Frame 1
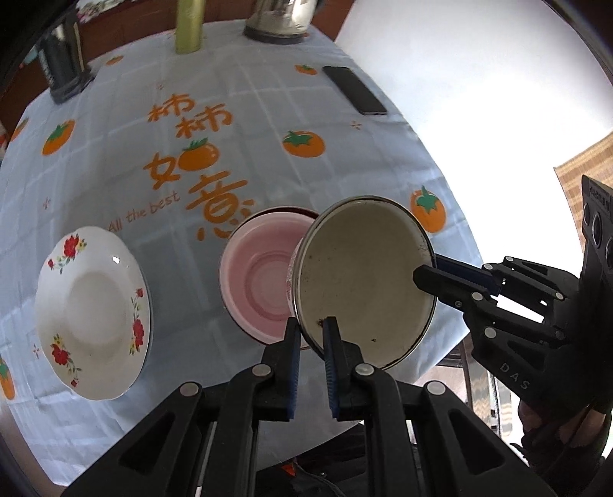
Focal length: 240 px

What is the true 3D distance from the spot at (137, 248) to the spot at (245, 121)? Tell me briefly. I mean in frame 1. About 23.0 cm.
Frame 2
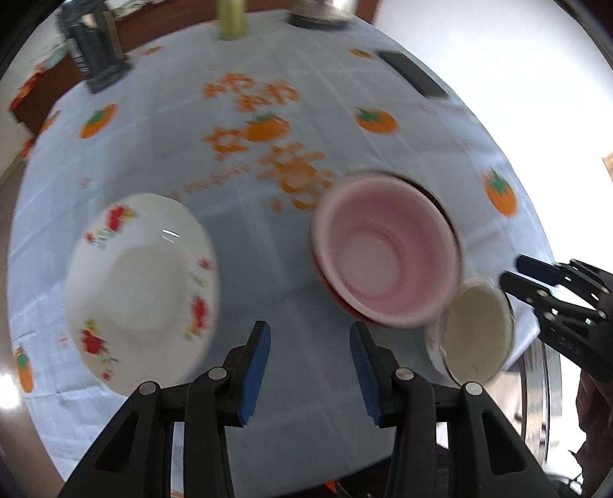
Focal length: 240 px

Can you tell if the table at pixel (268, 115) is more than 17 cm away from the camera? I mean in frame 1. Yes
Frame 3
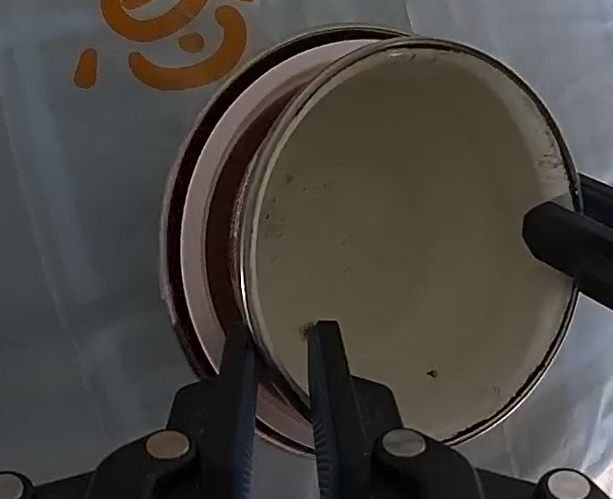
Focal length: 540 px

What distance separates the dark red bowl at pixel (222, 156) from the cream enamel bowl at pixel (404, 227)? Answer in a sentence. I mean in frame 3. I'd say 7.1 cm.
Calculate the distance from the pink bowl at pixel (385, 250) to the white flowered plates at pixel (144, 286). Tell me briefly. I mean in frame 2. About 22.7 cm apart.
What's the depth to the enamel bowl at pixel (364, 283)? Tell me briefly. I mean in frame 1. Roughly 16.3 cm from the viewpoint.
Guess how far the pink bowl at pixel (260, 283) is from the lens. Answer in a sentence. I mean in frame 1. It's about 23.5 cm away.
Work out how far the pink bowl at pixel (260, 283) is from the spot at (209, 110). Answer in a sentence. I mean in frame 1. They're about 27.8 cm apart.
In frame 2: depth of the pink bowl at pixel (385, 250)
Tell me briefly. Roughly 21.7 cm from the viewpoint.
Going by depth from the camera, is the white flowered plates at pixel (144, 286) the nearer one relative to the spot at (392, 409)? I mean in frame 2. No
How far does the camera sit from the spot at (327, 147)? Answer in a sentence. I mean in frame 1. That's 31.9 cm.
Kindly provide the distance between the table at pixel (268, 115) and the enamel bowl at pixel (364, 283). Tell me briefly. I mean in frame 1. roughly 29.8 cm
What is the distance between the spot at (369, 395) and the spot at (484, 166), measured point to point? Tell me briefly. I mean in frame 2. About 39.7 cm apart.
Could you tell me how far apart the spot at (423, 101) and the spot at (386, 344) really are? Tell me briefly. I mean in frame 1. 168.5 cm
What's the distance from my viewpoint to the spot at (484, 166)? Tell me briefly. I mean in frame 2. 29.7 cm.
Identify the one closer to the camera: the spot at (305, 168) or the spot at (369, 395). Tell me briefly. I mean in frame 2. the spot at (369, 395)
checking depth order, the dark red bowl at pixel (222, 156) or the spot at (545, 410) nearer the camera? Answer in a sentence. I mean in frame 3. The dark red bowl at pixel (222, 156) is closer to the camera.
